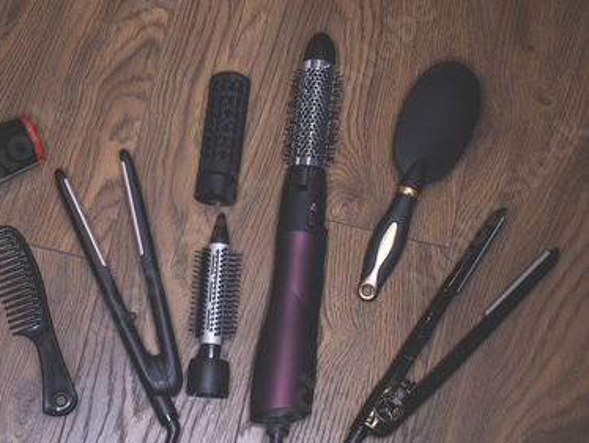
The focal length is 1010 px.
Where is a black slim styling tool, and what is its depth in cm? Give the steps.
Location: (140, 358)
Edge pixels: (59, 169), (178, 437)
Span in pixels = sqrt((178 - 59)**2 + (437 - 169)**2) = 293 px
True span ~ 26.3 cm
Distance from the camera = focal length * true span / span in pixels = 1010 * 26.3 / 293 = 90.7 cm
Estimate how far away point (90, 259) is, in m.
0.923
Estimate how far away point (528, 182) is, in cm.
94.0
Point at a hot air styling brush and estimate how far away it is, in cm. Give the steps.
Location: (298, 251)
Edge pixels: (276, 440), (323, 33)
Span in pixels = sqrt((323 - 276)**2 + (440 - 33)**2) = 410 px
True span ~ 36.1 cm
Distance from the camera = focal length * true span / span in pixels = 1010 * 36.1 / 410 = 88.9 cm
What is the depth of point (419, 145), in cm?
93.0
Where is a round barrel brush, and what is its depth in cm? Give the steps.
Location: (213, 312)
Edge pixels: (207, 396), (222, 215)
Span in pixels = sqrt((222 - 207)**2 + (396 - 215)**2) = 182 px
True span ~ 16.3 cm
Distance from the camera = focal length * true span / span in pixels = 1010 * 16.3 / 182 = 90.5 cm
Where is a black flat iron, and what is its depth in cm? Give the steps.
Location: (414, 394)
Edge pixels: (356, 442), (555, 248)
Span in pixels = sqrt((555 - 356)**2 + (442 - 248)**2) = 278 px
True span ~ 24.7 cm
Distance from the camera = focal length * true span / span in pixels = 1010 * 24.7 / 278 = 89.7 cm
